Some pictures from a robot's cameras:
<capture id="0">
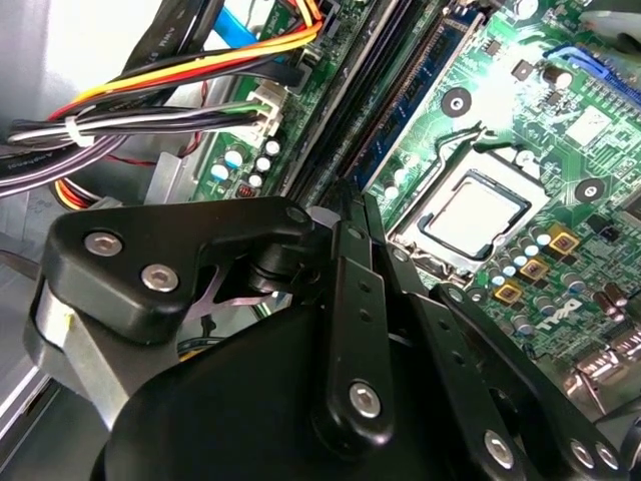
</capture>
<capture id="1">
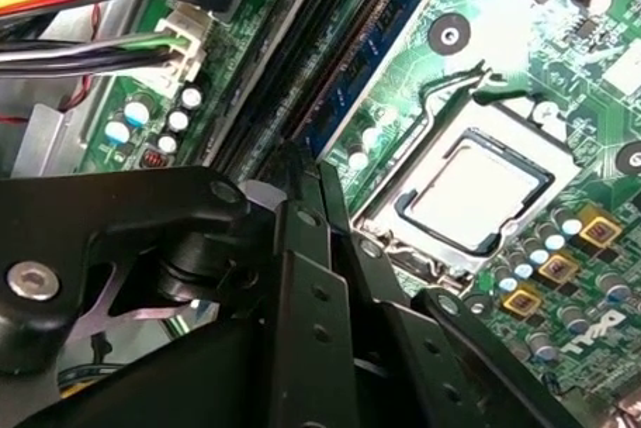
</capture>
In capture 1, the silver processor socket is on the right.
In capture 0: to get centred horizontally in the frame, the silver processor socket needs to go left.
